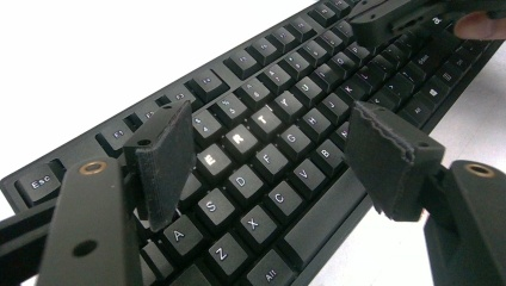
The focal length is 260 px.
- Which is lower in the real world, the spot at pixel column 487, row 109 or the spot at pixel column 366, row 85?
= spot at pixel column 487, row 109
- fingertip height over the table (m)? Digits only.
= 0.051
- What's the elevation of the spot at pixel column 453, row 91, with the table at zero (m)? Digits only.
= 0.015
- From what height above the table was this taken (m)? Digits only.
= 0.142
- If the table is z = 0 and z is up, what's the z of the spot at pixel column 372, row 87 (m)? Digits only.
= 0.020
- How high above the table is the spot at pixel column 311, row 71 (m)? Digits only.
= 0.016
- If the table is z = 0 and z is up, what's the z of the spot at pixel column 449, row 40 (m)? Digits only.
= 0.017
